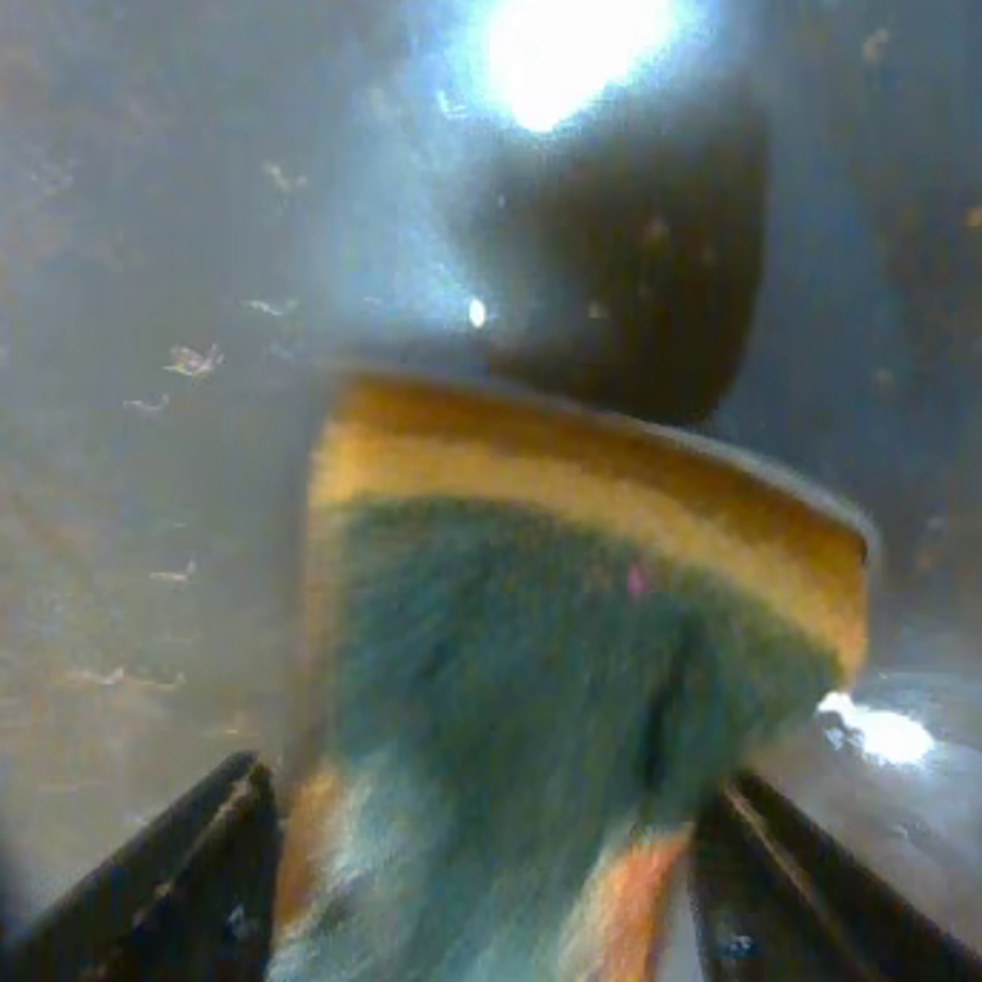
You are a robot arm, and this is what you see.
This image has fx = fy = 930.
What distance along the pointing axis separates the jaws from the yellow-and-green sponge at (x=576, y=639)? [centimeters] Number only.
0.7
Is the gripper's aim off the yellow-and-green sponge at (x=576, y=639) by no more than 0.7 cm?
Nope.
